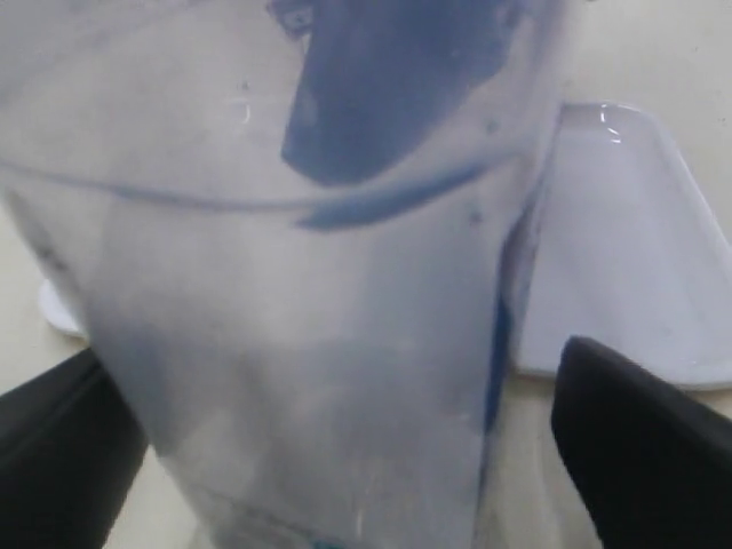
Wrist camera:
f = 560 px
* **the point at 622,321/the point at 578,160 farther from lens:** The point at 578,160.
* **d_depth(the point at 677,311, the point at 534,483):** 42 millimeters.
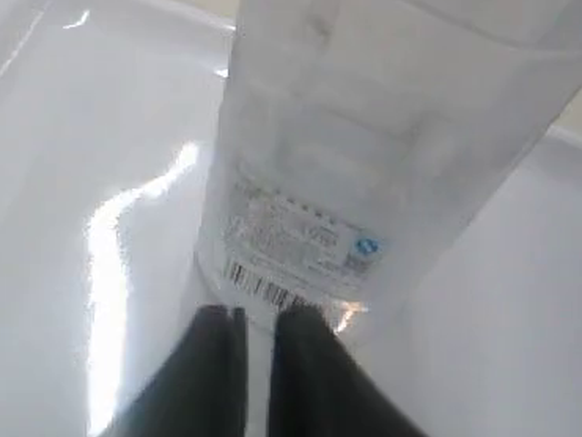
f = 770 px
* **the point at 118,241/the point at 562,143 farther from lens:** The point at 562,143.
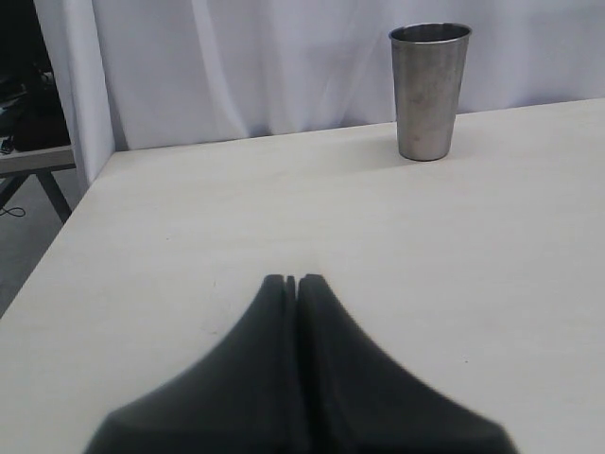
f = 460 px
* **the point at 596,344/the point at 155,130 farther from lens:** The point at 155,130.
